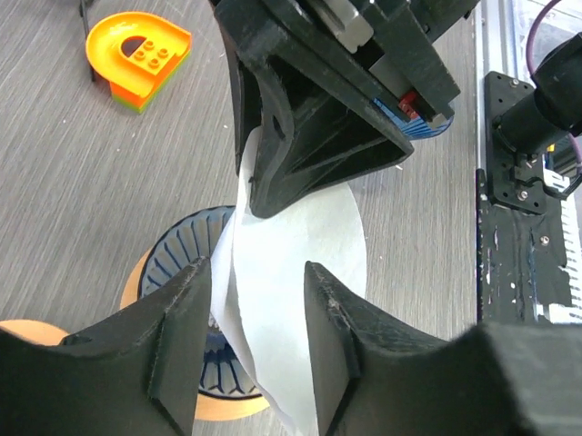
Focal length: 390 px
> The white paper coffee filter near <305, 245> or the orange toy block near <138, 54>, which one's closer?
The white paper coffee filter.
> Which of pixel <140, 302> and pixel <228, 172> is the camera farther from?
Pixel <228, 172>.
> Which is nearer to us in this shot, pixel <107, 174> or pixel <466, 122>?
Pixel <107, 174>.
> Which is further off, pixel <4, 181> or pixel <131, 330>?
Pixel <4, 181>.
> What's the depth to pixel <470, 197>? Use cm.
45.7 cm.
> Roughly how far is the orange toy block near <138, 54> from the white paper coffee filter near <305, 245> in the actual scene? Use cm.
29.2 cm.
